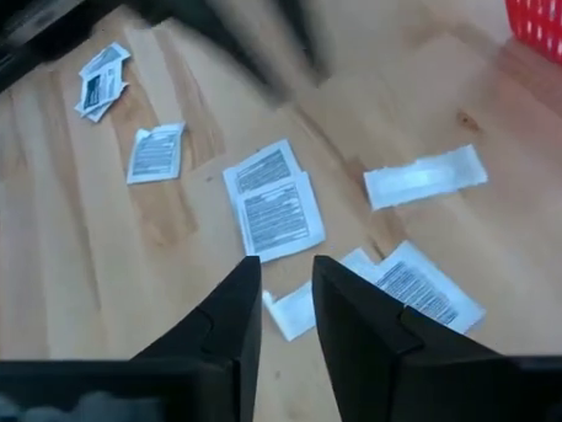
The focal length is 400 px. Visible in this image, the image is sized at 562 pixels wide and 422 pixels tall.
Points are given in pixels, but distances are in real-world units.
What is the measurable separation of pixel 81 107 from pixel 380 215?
0.31 m

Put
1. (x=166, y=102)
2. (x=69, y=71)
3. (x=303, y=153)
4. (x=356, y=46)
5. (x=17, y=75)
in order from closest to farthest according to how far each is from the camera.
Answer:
(x=303, y=153) < (x=356, y=46) < (x=166, y=102) < (x=69, y=71) < (x=17, y=75)

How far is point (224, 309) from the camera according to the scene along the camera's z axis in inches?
2.91

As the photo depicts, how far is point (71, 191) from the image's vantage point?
1.081ft

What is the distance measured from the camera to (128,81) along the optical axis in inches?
14.56

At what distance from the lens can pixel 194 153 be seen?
0.30m

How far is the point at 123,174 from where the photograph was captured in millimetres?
316

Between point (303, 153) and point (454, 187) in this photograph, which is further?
point (303, 153)

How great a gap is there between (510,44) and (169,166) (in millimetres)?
238

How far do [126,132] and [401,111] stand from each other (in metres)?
0.23

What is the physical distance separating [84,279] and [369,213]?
8.06 inches

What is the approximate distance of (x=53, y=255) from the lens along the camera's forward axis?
0.995ft

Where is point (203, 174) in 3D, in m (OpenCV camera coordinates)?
(-0.056, -0.026, 0.286)

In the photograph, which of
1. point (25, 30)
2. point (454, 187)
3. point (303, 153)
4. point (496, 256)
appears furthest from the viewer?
point (303, 153)

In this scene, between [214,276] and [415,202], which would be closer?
[415,202]

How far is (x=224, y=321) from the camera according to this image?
0.07 metres

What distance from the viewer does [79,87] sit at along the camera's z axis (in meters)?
0.40

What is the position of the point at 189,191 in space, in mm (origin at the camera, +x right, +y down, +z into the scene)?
(-65, -14, 283)

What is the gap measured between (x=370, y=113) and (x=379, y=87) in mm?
21

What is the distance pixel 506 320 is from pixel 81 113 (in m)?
0.38

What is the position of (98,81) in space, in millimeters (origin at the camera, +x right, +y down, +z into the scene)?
(-178, -126, 380)

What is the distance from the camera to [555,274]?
18.6cm

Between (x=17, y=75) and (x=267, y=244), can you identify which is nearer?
(x=267, y=244)
